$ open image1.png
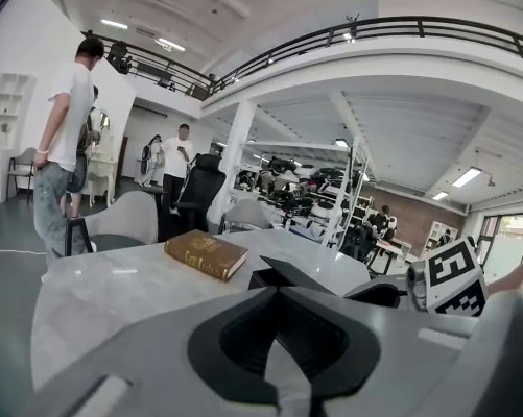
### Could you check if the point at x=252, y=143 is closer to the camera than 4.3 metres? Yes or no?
yes

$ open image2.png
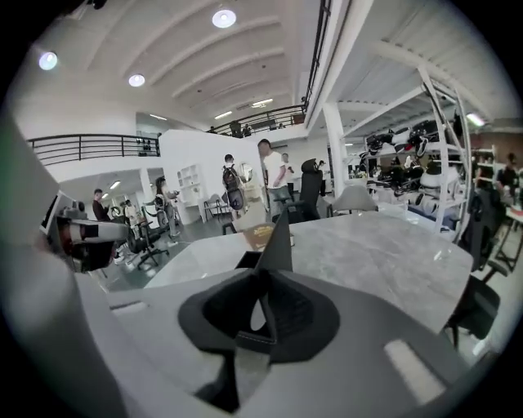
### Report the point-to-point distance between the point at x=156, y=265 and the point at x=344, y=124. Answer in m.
6.81 metres

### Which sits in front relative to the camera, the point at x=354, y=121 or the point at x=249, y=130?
the point at x=354, y=121

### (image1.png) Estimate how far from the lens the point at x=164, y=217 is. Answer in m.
1.45 metres

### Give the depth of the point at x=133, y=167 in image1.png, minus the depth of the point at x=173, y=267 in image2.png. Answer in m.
3.72 metres

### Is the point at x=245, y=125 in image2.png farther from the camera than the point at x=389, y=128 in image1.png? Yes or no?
yes

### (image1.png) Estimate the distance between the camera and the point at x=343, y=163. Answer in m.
2.01 metres

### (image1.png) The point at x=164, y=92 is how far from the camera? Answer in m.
3.34 metres

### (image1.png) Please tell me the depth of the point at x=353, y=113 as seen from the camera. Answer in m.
2.26 metres

